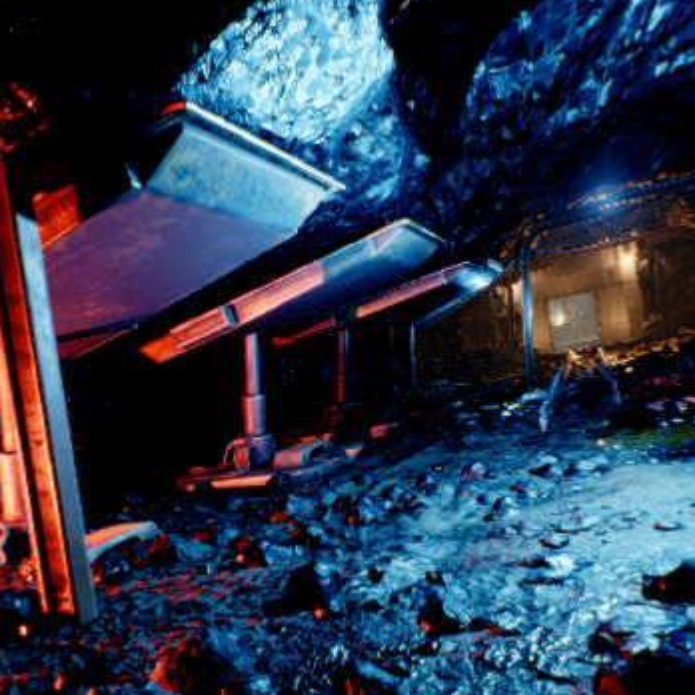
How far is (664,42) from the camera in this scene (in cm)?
672

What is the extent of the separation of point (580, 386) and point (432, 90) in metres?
5.49

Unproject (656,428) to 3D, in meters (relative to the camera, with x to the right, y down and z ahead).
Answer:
(3.13, 0.88, 6.65)

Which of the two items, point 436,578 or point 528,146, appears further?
point 528,146

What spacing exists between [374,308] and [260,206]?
5392mm

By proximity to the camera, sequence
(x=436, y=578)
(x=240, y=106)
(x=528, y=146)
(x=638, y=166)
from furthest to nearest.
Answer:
(x=638, y=166), (x=528, y=146), (x=240, y=106), (x=436, y=578)

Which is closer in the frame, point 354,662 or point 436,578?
point 354,662

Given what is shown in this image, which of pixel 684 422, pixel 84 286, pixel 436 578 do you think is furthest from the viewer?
pixel 684 422

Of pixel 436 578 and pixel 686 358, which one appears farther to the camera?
pixel 686 358

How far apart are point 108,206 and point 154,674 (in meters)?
1.92

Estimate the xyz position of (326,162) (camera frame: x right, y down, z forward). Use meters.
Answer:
(-0.15, -1.16, 4.34)

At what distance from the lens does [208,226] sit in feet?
11.6

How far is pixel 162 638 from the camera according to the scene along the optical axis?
2469 mm

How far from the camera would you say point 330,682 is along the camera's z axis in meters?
2.05

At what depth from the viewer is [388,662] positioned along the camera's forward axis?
85.1 inches

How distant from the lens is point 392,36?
7795mm

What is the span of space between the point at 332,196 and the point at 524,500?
109 inches

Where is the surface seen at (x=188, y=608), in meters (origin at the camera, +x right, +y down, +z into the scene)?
(-0.73, 1.21, 2.77)

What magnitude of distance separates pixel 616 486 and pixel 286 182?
2.90 metres

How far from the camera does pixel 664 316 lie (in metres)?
24.9

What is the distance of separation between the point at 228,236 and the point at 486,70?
14.3 ft

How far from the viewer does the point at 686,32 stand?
6.62 metres

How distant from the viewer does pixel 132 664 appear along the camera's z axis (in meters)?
2.31
